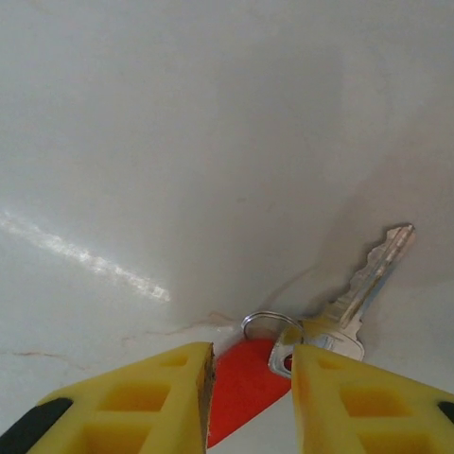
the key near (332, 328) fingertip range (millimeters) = 24
